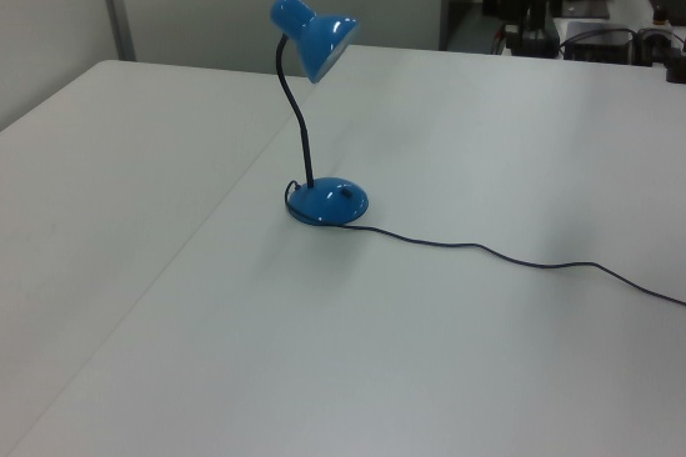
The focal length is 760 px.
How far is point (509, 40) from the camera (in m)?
1.05
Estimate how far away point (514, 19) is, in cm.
101.5
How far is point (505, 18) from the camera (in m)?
1.02
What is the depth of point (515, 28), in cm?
103.9
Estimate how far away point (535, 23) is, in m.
1.12
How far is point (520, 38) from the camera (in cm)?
104.9
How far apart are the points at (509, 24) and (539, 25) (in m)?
0.11
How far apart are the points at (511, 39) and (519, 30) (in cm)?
1.5
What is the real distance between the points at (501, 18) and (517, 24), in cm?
2.8
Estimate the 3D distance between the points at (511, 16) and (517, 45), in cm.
5.2
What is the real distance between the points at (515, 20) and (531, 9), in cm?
12.1
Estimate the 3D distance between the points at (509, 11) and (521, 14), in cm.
1.8
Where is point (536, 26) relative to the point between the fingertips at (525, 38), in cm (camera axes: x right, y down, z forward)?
2.5, -2.4, 2.7
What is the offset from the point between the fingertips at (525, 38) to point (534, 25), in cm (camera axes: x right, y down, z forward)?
2.1, -2.6, 2.9
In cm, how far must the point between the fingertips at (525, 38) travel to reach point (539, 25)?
4.5
